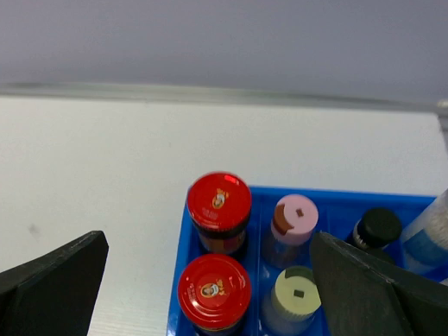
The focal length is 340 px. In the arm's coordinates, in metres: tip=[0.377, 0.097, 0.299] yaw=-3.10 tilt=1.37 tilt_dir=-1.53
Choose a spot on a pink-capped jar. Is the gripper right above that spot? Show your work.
Pink-capped jar: pixel (295, 220)
Where the gripper would land: (217, 309)
Error right in the picture: about 0.083 m
Error up in the picture: about 0.094 m
Picture right, in the arm's axes = (cos(yaw), sin(yaw)) = (cos(-3.10), sin(-3.10)) = (-0.999, -0.042)
Picture up, in the arm's axes = (-sin(yaw), cos(yaw)) = (0.042, -0.999)
Move = error right * picture right + error up * picture up = 0.083 * (-0.999, -0.042) + 0.094 * (0.042, -0.999) = (-0.079, -0.097) m
Goal = tip + move = (0.377, 0.097) + (-0.079, -0.097) = (0.298, 0.000) m
Length of the move = sqrt((-0.079)^2 + (-0.097)^2) = 0.125 m
Lined up (within 0.02 m)? 0.125 >= 0.02, so no
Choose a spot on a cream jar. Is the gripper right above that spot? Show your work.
Cream jar: pixel (295, 296)
Where the gripper would land: (217, 309)
Error right in the picture: about 0.073 m
Error up in the picture: about 0.015 m
Picture right, in the arm's axes = (cos(yaw), sin(yaw)) = (cos(-3.10), sin(-3.10)) = (-0.999, -0.042)
Picture up, in the arm's axes = (-sin(yaw), cos(yaw)) = (0.042, -0.999)
Move = error right * picture right + error up * picture up = 0.073 * (-0.999, -0.042) + 0.015 * (0.042, -0.999) = (-0.072, -0.018) m
Goal = tip + move = (0.377, 0.097) + (-0.072, -0.018) = (0.305, 0.079) m
Length of the move = sqrt((-0.072)^2 + (-0.018)^2) = 0.074 m
Lined up (within 0.02 m)? 0.074 >= 0.02, so no
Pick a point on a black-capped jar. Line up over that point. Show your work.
Black-capped jar: pixel (377, 228)
Where the gripper would land: (217, 309)
Error right in the picture: about 0.167 m
Error up in the picture: about 0.083 m
Picture right, in the arm's axes = (cos(yaw), sin(yaw)) = (cos(-3.10), sin(-3.10)) = (-0.999, -0.042)
Picture up, in the arm's axes = (-sin(yaw), cos(yaw)) = (0.042, -0.999)
Move = error right * picture right + error up * picture up = 0.167 * (-0.999, -0.042) + 0.083 * (0.042, -0.999) = (-0.163, -0.090) m
Goal = tip + move = (0.377, 0.097) + (-0.163, -0.090) = (0.214, 0.007) m
Length of the move = sqrt((-0.163)^2 + (-0.090)^2) = 0.186 m
Lined up before the move (within 0.02 m)? 0.186 >= 0.02, so no
